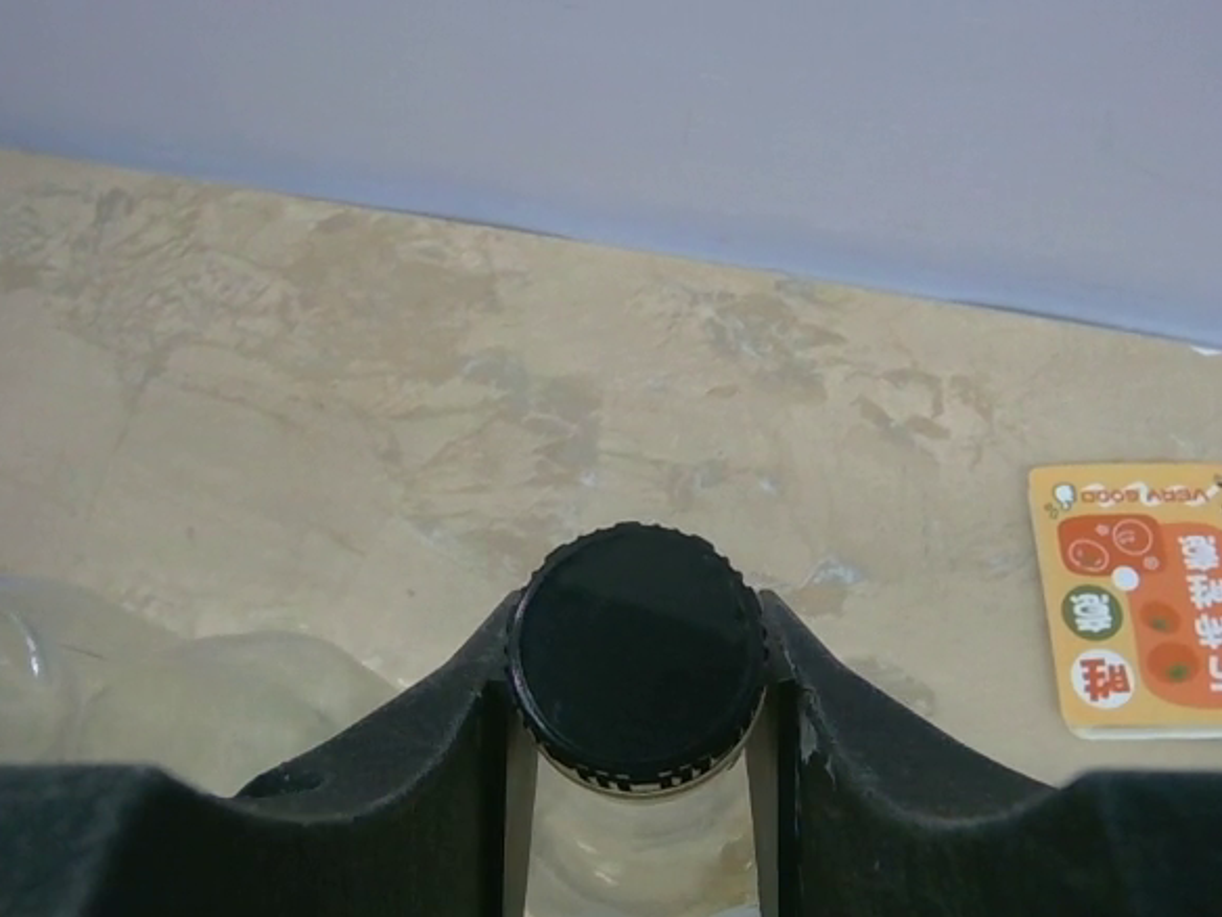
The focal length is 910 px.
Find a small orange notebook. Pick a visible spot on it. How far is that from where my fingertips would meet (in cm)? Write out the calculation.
Where the fingertips would meet: at (645, 610), depth ~ 15.0 cm
Small orange notebook: at (1170, 643), depth ~ 33.7 cm
Forward = object depth - fingertip depth = 33.7 - 15.0 = 18.7 cm
Right of the fingertips ~ 19.4 cm
Down from the fingertips ~ 3.2 cm
Total distance = sqrt(forward**2 + right**2 + down**2) = sqrt(18.7**2 + 19.4**2 + 3.2**2) = 27.1 cm
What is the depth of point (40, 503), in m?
0.407
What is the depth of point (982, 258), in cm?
39.6
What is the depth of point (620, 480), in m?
0.390
